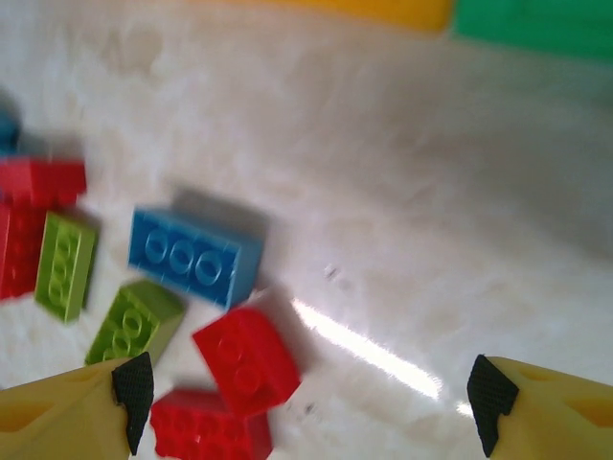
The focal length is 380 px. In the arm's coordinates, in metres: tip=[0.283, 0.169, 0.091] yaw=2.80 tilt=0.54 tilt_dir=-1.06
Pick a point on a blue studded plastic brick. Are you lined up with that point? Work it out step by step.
Blue studded plastic brick: pixel (198, 258)
Going straight down, the gripper lands at: (382, 296)
Error right in the image: about -0.084 m
Error up in the image: about 0.015 m
Image right, in the arm's axes = (cos(yaw), sin(yaw)) = (cos(2.80), sin(2.80)) = (-0.942, 0.335)
Image up, in the arm's axes = (-sin(yaw), cos(yaw)) = (-0.335, -0.942)
Move = error right * image right + error up * image up = -0.084 * (-0.942, 0.335) + 0.015 * (-0.335, -0.942) = (0.074, -0.042) m
New position = tip + move = (0.283, 0.169) + (0.074, -0.042) = (0.357, 0.127) m
Distance to move = sqrt(0.074^2 + (-0.042)^2) = 0.085 m
Lined up (within 0.02 m)? 0.085 >= 0.02, so no
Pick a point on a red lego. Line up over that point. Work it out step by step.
Red lego: pixel (250, 361)
Going straight down, the gripper lands at: (382, 296)
Error right in the image: about -0.056 m
Error up in the image: about -0.031 m
Image right, in the arm's axes = (cos(yaw), sin(yaw)) = (cos(2.80), sin(2.80)) = (-0.942, 0.335)
Image up, in the arm's axes = (-sin(yaw), cos(yaw)) = (-0.335, -0.942)
Move = error right * image right + error up * image up = -0.056 * (-0.942, 0.335) + (-0.031) * (-0.335, -0.942) = (0.063, 0.010) m
New position = tip + move = (0.283, 0.169) + (0.063, 0.010) = (0.346, 0.179) m
Distance to move = sqrt(0.063^2 + 0.010^2) = 0.064 m
Lined up before moving (within 0.02 m)? 0.064 >= 0.02, so no
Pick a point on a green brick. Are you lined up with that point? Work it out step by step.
Green brick: pixel (141, 323)
Going straight down, the gripper lands at: (382, 296)
Error right in the image: about -0.122 m
Error up in the image: about -0.022 m
Image right, in the arm's axes = (cos(yaw), sin(yaw)) = (cos(2.80), sin(2.80)) = (-0.942, 0.335)
Image up, in the arm's axes = (-sin(yaw), cos(yaw)) = (-0.335, -0.942)
Move = error right * image right + error up * image up = -0.122 * (-0.942, 0.335) + (-0.022) * (-0.335, -0.942) = (0.122, -0.020) m
New position = tip + move = (0.283, 0.169) + (0.122, -0.020) = (0.405, 0.149) m
Distance to move = sqrt(0.122^2 + (-0.020)^2) = 0.124 m
Lined up (within 0.02 m)? 0.124 >= 0.02, so no
